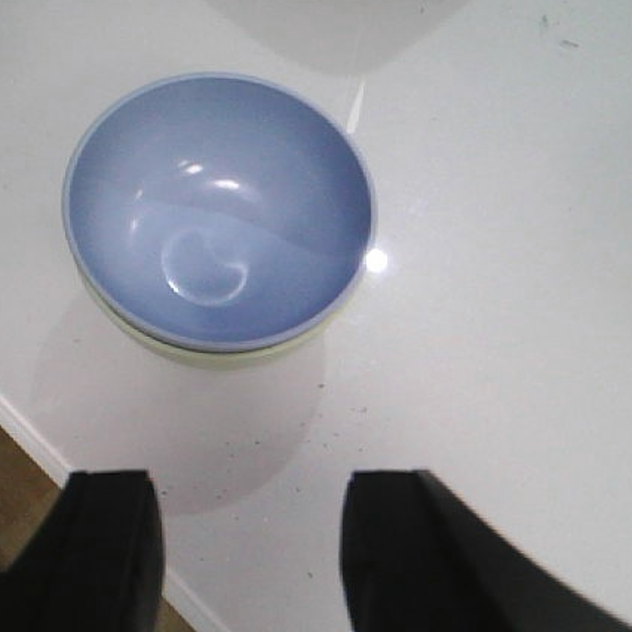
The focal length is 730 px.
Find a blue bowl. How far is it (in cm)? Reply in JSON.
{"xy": [217, 198], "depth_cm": 37.4}
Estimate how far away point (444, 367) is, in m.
0.363
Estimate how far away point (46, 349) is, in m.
0.362
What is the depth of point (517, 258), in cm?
39.0
